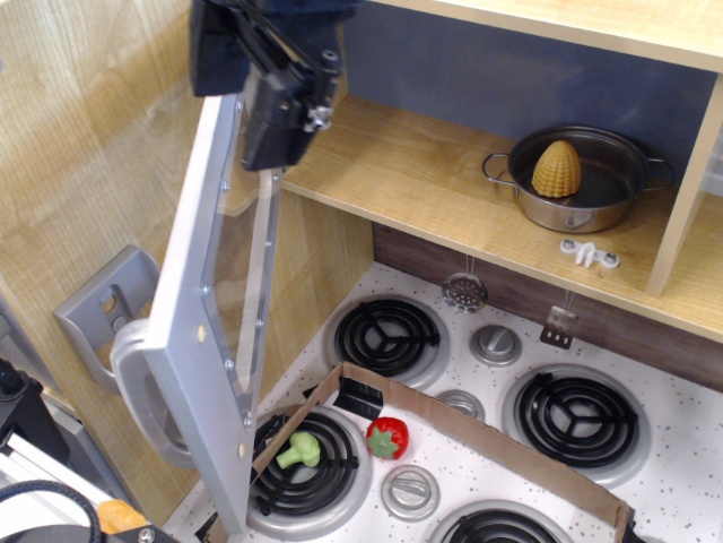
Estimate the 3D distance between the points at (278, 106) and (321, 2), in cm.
4.7
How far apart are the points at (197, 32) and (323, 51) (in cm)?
7.7
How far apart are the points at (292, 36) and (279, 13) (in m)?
0.015
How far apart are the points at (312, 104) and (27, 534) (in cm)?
20.6
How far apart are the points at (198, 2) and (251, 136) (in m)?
0.063
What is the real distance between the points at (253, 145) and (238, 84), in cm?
6.0
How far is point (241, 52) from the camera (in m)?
0.321
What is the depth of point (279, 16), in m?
0.266
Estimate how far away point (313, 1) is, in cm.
27.1
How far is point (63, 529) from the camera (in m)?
0.277
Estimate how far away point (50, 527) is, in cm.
27.8
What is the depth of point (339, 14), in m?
0.281
